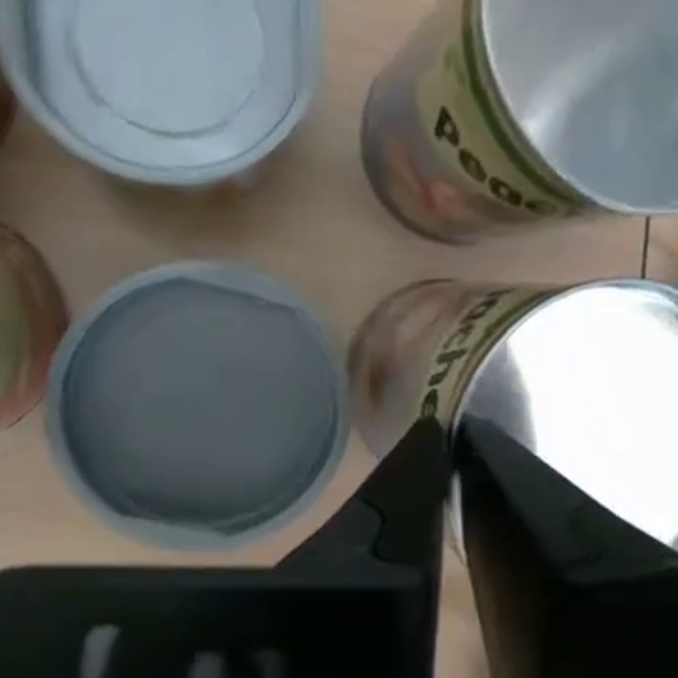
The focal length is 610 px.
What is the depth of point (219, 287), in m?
0.14
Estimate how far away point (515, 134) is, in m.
0.11
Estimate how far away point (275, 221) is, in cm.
20.0
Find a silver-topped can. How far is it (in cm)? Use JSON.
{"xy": [611, 443], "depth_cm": 12.3}
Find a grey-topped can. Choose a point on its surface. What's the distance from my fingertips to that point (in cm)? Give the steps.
Where the fingertips would meet: at (449, 447), depth ≈ 10.9 cm
Grey-topped can: at (193, 407), depth ≈ 14.2 cm
Ahead = object depth − fingertip depth = 14.2 − 10.9 = 3.3 cm
Right of the fingertips ≈ -5.6 cm
Down from the fingertips ≈ -0.4 cm
Distance = √(ahead² + right² + down²) = √(3.3² + (-5.6)² + (-0.4)²) = 6.5 cm
